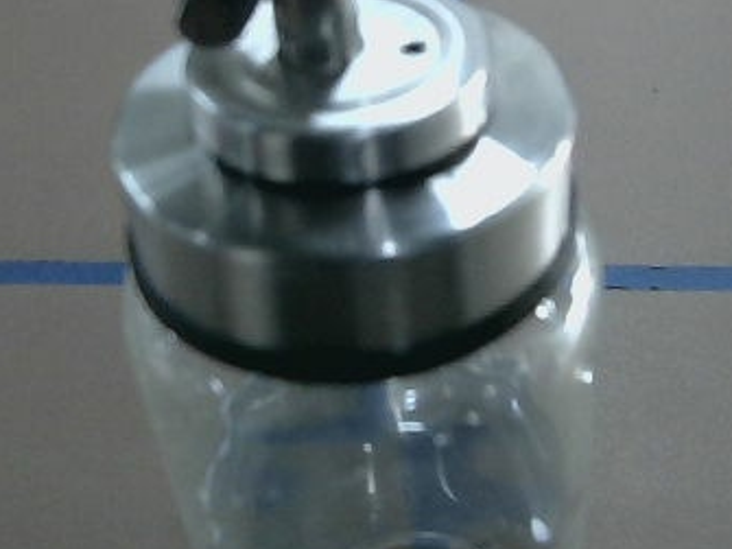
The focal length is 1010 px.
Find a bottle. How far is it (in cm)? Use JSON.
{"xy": [363, 287], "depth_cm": 9.7}
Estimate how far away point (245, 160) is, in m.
0.100
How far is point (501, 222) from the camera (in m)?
0.100
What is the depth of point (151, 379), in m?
0.116
